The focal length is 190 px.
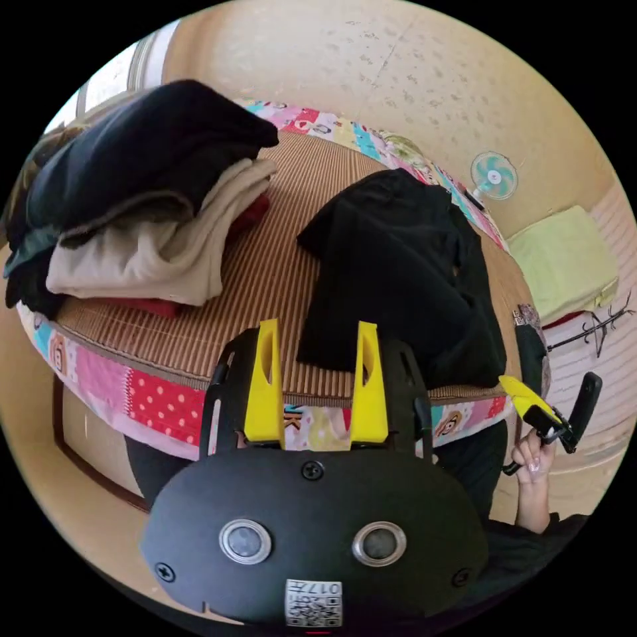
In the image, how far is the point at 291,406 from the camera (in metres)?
0.20

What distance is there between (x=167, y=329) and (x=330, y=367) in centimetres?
20.7

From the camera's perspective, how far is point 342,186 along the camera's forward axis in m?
0.38

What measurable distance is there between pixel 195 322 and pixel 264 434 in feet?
0.63

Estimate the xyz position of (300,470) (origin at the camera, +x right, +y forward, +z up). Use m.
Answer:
(-0.006, 0.046, -0.043)

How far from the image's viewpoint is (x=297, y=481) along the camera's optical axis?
0.04 metres

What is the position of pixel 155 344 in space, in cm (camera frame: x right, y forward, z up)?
(-20.0, 17.3, -2.3)

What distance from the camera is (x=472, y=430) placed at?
0.996ft

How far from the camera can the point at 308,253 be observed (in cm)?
27.1

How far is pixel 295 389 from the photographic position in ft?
0.67

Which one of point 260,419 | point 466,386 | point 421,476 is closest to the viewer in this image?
point 421,476

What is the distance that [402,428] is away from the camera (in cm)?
6.4

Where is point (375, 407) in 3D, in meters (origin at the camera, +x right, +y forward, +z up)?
(0.022, 0.072, -0.034)

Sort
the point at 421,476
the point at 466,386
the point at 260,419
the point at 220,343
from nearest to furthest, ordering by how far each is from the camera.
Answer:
the point at 421,476, the point at 260,419, the point at 220,343, the point at 466,386

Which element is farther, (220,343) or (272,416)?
(220,343)

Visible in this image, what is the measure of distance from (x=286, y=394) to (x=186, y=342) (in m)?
0.13

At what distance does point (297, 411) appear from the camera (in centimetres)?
20.3

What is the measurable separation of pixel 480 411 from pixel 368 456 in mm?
424

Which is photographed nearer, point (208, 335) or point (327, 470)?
point (327, 470)

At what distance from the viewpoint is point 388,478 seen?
4.3 centimetres

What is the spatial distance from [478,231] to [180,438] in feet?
3.83

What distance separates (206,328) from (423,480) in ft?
0.76
